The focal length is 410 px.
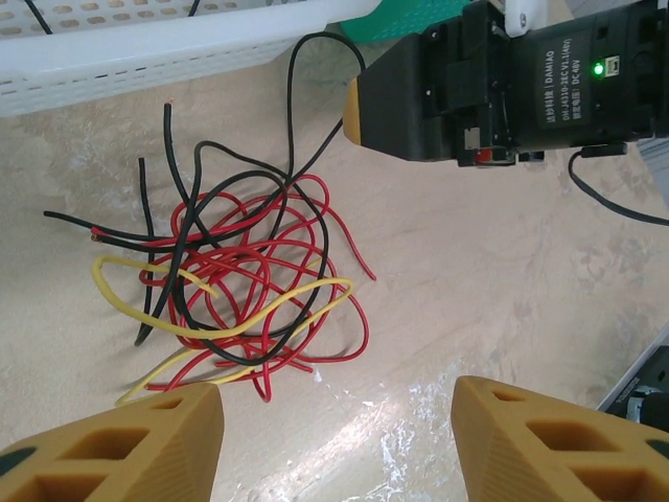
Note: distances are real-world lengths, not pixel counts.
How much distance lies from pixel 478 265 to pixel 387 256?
3.78 inches

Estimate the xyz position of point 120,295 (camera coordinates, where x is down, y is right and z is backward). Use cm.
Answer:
(2.8, -12.4, -24.0)

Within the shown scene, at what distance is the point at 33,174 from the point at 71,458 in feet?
0.75

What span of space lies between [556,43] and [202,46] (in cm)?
15.4

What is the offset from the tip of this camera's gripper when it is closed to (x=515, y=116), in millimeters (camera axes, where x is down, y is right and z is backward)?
(-94, 83, -89)

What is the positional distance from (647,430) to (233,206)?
0.825ft

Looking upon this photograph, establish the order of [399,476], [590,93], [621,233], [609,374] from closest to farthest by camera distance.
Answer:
[590,93] → [399,476] → [609,374] → [621,233]

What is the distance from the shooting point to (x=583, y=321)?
16.12 inches

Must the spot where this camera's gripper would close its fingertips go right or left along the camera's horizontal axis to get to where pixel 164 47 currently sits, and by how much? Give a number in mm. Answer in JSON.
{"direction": "left", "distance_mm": 73}

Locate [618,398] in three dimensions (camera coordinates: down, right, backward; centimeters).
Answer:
(15.2, 29.0, -40.6)

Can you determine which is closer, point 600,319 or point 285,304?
point 285,304

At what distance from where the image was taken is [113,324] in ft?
0.77

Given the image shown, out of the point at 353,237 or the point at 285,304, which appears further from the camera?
the point at 353,237

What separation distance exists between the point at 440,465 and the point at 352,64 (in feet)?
1.09

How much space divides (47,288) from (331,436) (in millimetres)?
198

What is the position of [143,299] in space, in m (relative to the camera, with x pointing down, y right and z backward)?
(0.031, -0.112, -0.245)

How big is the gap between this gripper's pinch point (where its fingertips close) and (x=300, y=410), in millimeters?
193

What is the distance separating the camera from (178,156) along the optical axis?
27.1 centimetres

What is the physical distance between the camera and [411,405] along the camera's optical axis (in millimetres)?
307

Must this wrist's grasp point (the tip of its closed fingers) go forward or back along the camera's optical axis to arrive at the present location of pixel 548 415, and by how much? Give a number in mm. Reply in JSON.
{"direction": "back", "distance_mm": 22}

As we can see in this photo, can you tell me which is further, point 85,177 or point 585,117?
point 85,177

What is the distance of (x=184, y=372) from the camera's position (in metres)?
0.24

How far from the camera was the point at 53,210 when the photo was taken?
234 mm

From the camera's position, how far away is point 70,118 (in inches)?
9.81

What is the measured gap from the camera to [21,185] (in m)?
0.23

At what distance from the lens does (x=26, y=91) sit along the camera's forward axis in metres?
0.20

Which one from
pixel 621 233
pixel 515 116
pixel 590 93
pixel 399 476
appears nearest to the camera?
pixel 590 93
